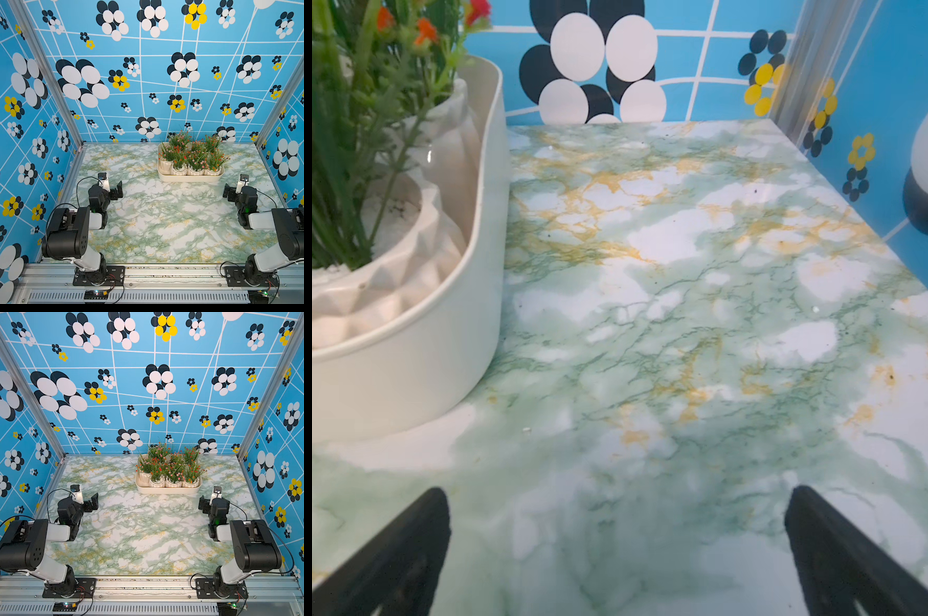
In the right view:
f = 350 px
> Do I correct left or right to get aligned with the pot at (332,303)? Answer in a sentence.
The lateral correction needed for the pot at (332,303) is to the left.
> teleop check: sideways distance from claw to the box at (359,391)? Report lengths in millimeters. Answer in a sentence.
The lateral offset of the box at (359,391) from the gripper fingertips is 89 mm to the left.
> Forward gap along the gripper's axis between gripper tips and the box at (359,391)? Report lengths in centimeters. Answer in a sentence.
Along the tool axis, the box at (359,391) sits beyond the tool tip by 3.7 cm.
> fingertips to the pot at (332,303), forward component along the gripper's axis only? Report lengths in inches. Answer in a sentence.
For the fingertips to be even with the pot at (332,303), the arm must advance 1.5 in.
